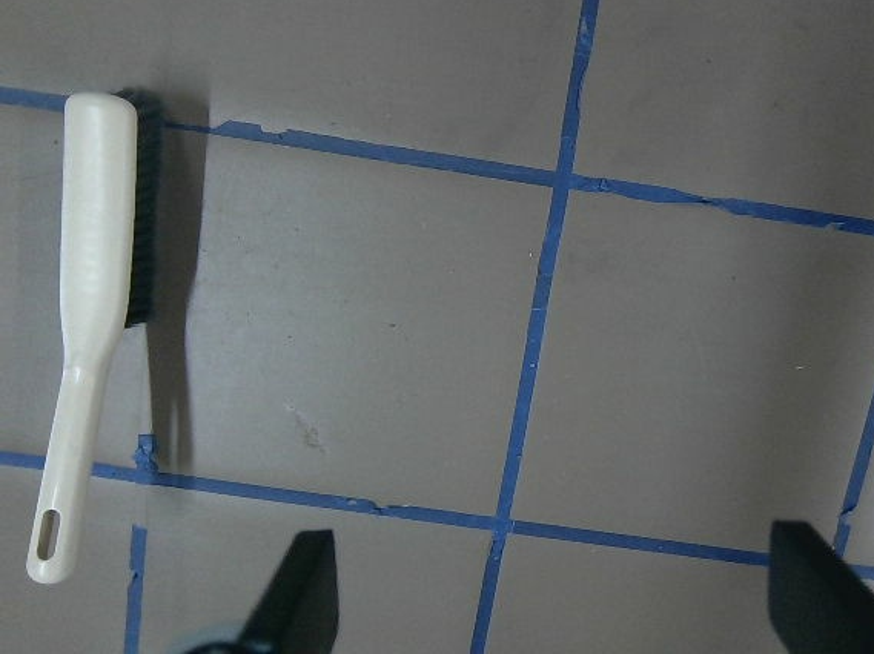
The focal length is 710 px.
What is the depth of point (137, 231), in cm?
44.6
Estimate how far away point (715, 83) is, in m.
0.440
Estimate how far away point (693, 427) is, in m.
0.483
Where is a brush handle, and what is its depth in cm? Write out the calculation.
Location: (100, 120)
Endpoints: (64, 578), (105, 96)
Span in the image = √((105 - 64)² + (578 - 96)²) = 484 px
True span ≈ 27.5 cm
Distance = focal length · true span / span in the image = 710 · 27.5 / 484 = 40.3 cm
